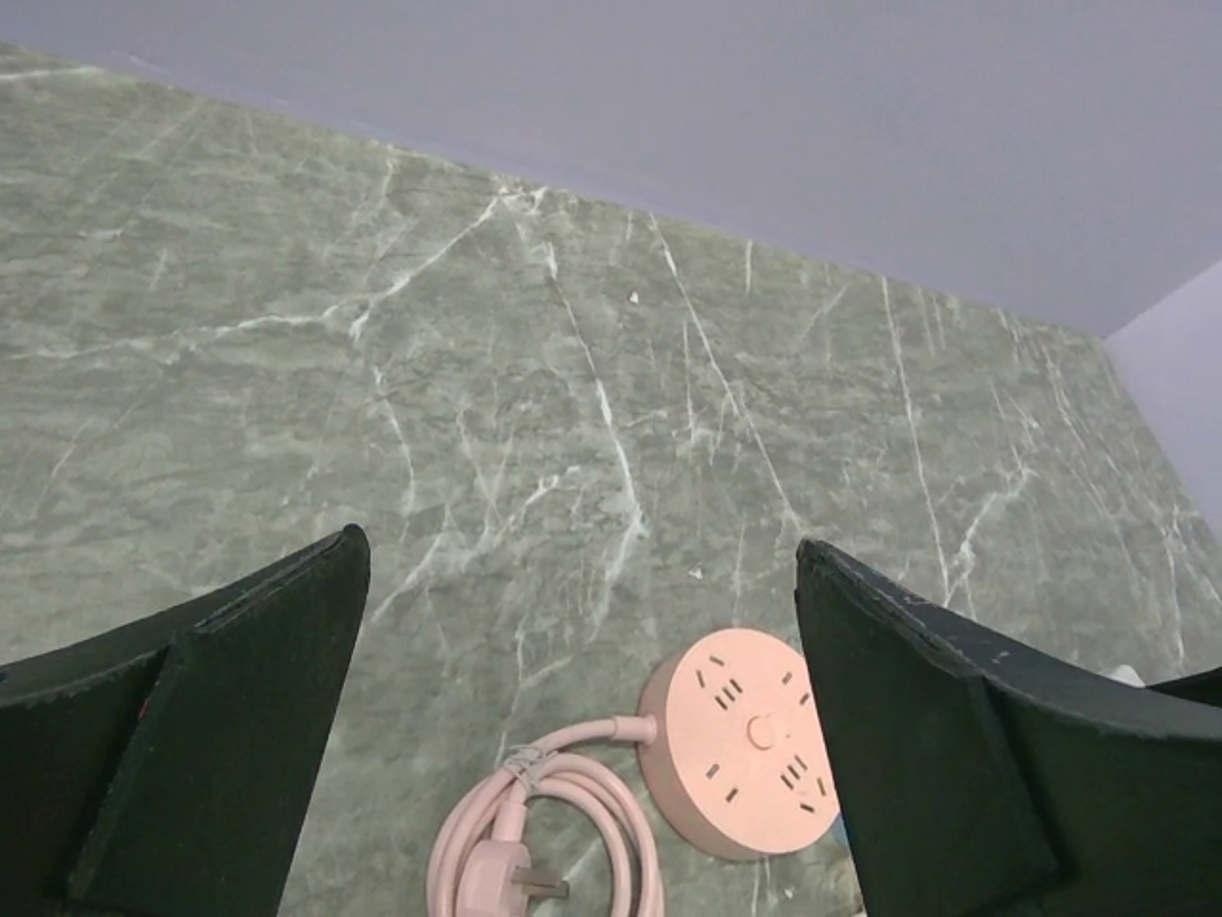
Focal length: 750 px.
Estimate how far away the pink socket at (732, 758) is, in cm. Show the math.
Actual span ≈ 9.5 cm
Opposite edges: (705, 636), (755, 855)
Span in pixels = √((755 − 705)² + (855 − 636)²) = 225 px
Depth = focal length × actual span / span in pixels = 750 × 9.5 / 225 = 31.7 cm
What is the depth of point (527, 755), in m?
0.304
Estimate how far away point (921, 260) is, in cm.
67.4
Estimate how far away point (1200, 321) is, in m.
0.756
